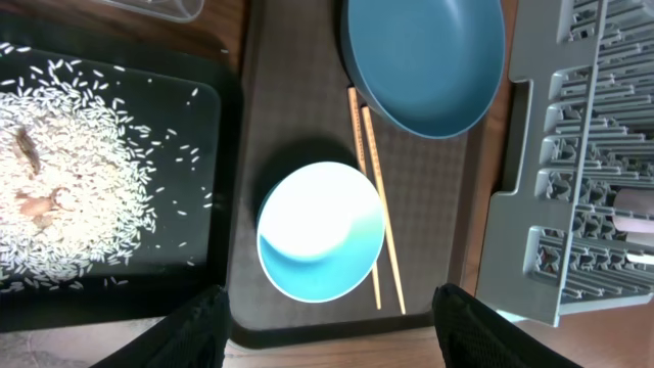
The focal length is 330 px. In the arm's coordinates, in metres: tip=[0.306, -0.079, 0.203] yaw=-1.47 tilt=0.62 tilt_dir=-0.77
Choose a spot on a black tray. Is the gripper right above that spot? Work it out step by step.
Black tray: pixel (167, 281)
Where the gripper would land: (208, 208)
Offset right in the image ≈ -0.033 m
Offset up in the image ≈ -0.059 m
Image right, in the arm's axes = (cos(yaw), sin(yaw)) = (cos(-1.47), sin(-1.47)) = (0.101, -0.995)
Image up, in the arm's axes = (-sin(yaw), cos(yaw)) = (0.995, 0.101)
Move = offset right × image right + offset up × image up = -0.033 × (0.101, -0.995) + (-0.059) × (0.995, 0.101) = (-0.062, 0.027) m
New position = tip + move = (0.306, -0.079) + (-0.062, 0.027) = (0.244, -0.052) m
Length of the move = √((-0.062)² + 0.027²) = 0.068 m
Lined up (within 0.02 m)? 0.068 ≥ 0.02, so no
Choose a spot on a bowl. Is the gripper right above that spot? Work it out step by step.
Bowl: pixel (321, 224)
Where the gripper would land: (208, 208)
Offset right in the image ≈ 0.105 m
Offset up in the image ≈ -0.022 m
Image right, in the arm's axes = (cos(yaw), sin(yaw)) = (cos(-1.47), sin(-1.47)) = (0.101, -0.995)
Image up, in the arm's axes = (-sin(yaw), cos(yaw)) = (0.995, 0.101)
Move = offset right × image right + offset up × image up = 0.105 × (0.101, -0.995) + (-0.022) × (0.995, 0.101) = (-0.011, -0.107) m
New position = tip + move = (0.306, -0.079) + (-0.011, -0.107) = (0.295, -0.186) m
Length of the move = √((-0.011)² + (-0.107)²) = 0.108 m
Lined up (within 0.02 m)? 0.108 ≥ 0.02, so no
